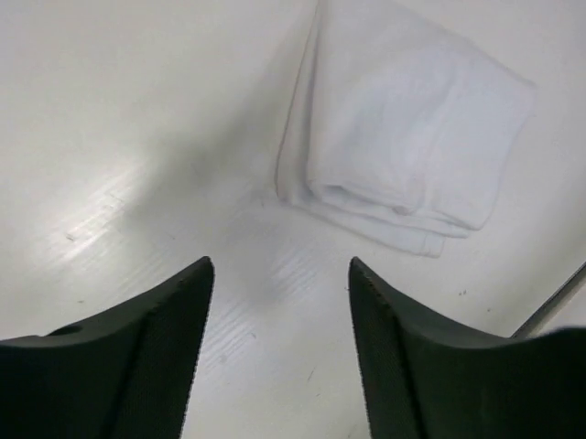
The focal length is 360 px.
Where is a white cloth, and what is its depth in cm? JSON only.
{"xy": [407, 119], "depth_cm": 27.3}
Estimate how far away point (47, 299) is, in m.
0.238
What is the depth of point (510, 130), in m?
0.290
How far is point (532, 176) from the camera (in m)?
0.344
